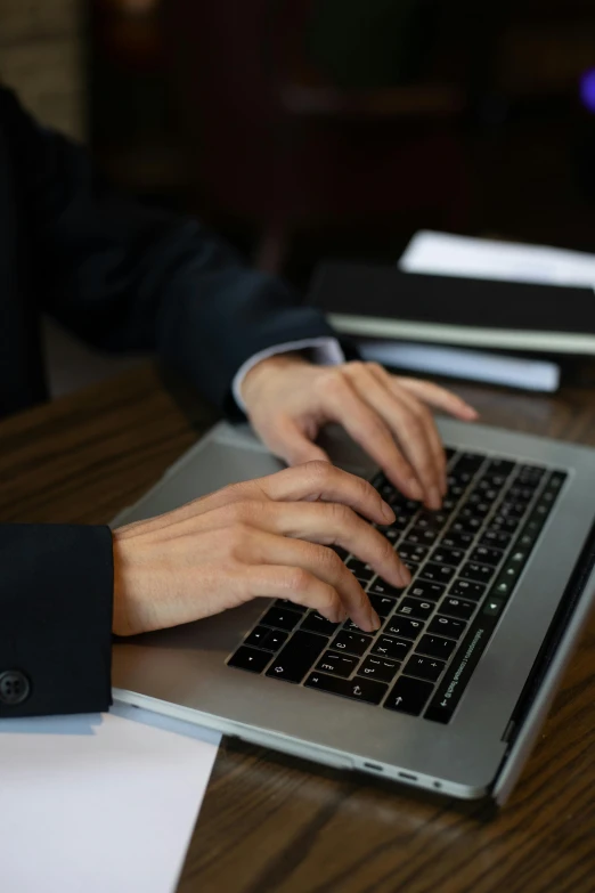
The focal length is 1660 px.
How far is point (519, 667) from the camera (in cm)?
94.7
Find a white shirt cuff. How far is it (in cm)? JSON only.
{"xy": [315, 344], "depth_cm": 128.8}
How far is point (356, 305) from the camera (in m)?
1.359
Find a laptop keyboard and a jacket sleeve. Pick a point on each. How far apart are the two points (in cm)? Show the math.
Laptop keyboard: at (430, 605), depth ≈ 99.7 cm
Jacket sleeve: at (146, 270), depth ≈ 144.2 cm
Offset in the image plane ≈ 32.6 cm
Depth offset = 144.2 − 99.7 = 44.5 cm
Distance = √(offset in the image plane² + depth offset²) = √(32.6² + 44.5²) = 55.2 cm
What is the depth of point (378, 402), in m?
1.187
